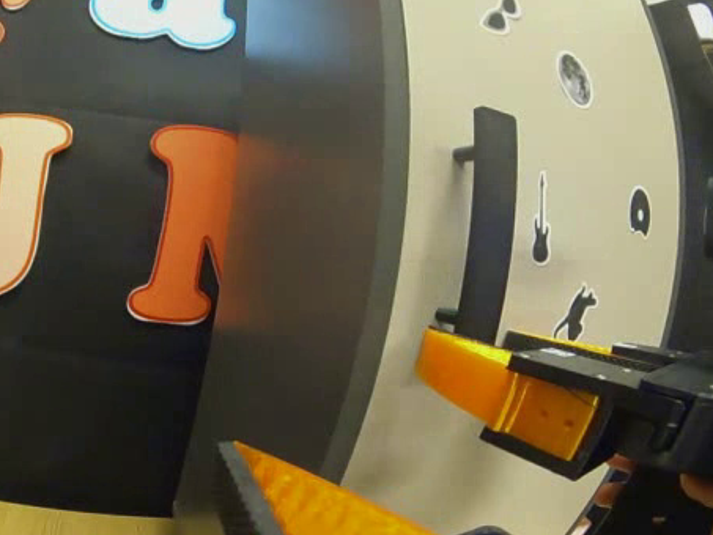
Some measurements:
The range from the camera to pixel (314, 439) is 0.307 meters.
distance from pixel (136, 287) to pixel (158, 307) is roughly 0.044 meters
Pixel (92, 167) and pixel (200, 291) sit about 0.243 meters from each other.
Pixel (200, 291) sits 0.656 meters from the camera.
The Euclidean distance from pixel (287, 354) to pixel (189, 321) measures 0.330 meters.
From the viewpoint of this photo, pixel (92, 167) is 0.582 meters away.
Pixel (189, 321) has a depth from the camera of 0.659 meters.
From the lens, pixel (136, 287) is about 0.623 meters away.
